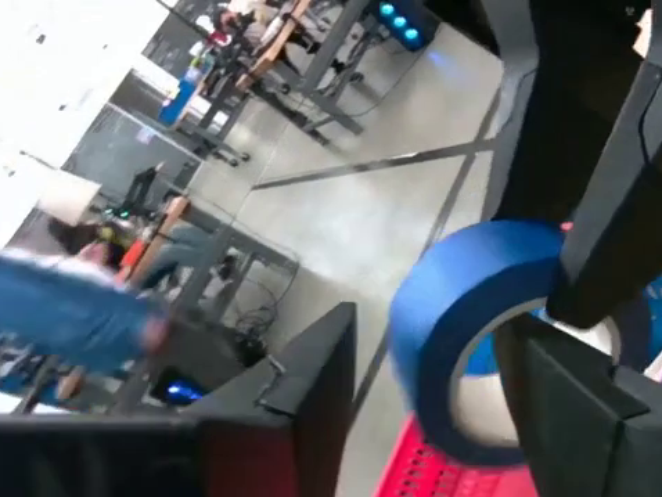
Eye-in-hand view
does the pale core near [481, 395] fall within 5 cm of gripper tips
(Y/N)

Y

